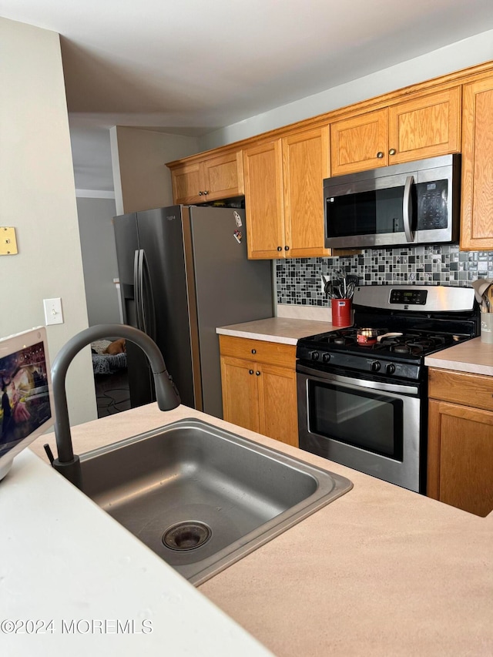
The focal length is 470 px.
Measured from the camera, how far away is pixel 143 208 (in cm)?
387

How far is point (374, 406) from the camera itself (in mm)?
2348

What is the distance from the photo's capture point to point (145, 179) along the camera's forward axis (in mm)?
3861

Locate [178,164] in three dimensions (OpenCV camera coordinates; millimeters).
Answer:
(-553, -1331, 3850)

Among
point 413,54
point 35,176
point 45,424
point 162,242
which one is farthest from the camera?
point 162,242

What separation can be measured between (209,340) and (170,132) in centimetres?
192

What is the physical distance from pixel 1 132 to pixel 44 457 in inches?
60.4

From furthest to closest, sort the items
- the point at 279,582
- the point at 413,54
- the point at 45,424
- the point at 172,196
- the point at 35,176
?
1. the point at 172,196
2. the point at 413,54
3. the point at 35,176
4. the point at 45,424
5. the point at 279,582

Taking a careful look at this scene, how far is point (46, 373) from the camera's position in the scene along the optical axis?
3.16 feet

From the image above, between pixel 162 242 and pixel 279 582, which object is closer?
pixel 279 582

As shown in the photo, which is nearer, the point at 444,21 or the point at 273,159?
the point at 444,21

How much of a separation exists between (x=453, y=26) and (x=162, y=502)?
8.18 feet

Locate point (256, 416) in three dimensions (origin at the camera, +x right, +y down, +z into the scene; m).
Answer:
(0.07, 0.57, 3.11)

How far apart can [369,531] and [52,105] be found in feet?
7.41

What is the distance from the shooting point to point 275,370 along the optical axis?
2920mm

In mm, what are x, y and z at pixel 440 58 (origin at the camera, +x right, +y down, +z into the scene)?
(1045, -1459, 2561)

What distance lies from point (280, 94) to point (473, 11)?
4.30ft

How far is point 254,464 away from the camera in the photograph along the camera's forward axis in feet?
4.25

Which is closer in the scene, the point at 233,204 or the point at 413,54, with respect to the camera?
the point at 413,54

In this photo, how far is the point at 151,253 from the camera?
126 inches

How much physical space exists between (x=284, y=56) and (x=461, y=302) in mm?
1635

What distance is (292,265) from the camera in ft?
11.5

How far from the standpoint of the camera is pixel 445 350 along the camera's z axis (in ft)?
7.29
